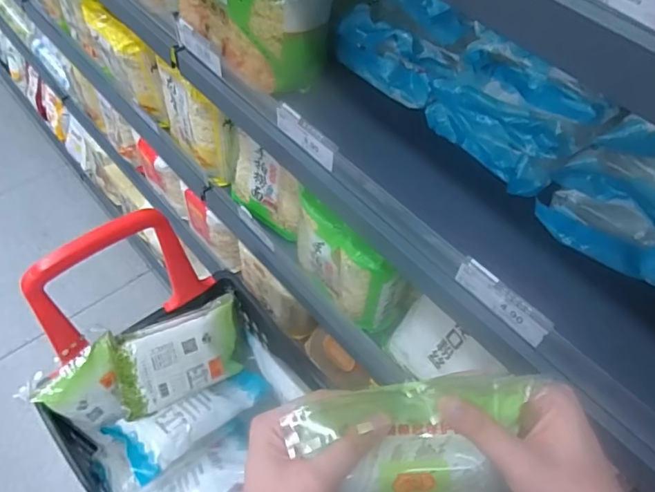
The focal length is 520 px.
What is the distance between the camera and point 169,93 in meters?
0.924

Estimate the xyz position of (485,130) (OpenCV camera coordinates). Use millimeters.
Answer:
(188, -137, 624)

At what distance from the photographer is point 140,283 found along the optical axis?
5.837ft

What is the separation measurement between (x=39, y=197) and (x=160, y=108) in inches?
42.22

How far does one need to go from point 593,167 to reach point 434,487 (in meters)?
0.380

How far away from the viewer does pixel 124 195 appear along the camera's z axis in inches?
61.75

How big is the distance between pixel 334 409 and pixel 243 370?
29.19 inches

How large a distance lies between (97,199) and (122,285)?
315mm

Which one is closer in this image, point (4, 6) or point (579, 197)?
point (579, 197)

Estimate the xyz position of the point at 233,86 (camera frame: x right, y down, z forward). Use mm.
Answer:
(-125, -211, 693)

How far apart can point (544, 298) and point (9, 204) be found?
180.3cm

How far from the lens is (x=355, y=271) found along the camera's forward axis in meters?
0.738

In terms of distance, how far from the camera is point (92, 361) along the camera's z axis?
0.879 meters

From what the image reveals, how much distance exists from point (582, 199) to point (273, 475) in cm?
44.8

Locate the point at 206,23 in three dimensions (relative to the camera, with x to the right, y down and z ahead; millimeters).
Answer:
(-156, -287, 678)

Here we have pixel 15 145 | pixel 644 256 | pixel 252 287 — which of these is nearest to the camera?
pixel 644 256

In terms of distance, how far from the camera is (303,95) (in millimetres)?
716

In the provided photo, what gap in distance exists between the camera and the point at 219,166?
969 millimetres

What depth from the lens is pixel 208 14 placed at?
0.664 m

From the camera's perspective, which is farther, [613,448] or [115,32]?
[115,32]

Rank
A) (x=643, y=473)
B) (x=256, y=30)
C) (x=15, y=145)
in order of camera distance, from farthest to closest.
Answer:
(x=15, y=145) → (x=256, y=30) → (x=643, y=473)

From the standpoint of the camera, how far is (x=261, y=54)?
0.648m

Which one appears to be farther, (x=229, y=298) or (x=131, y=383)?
(x=229, y=298)
